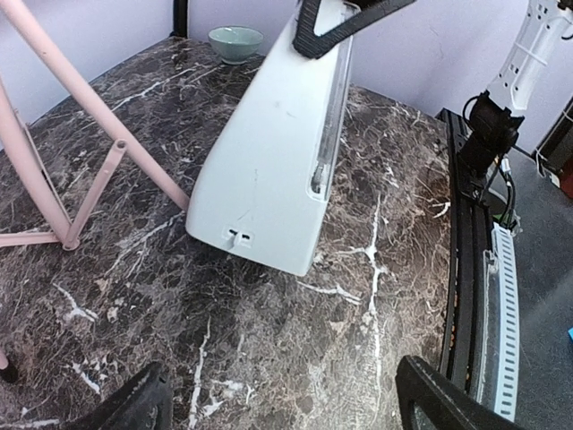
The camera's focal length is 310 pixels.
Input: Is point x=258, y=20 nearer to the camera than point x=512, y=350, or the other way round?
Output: Point x=512, y=350.
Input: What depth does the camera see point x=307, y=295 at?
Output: 12.1 inches.
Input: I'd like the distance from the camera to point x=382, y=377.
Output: 10.2 inches.
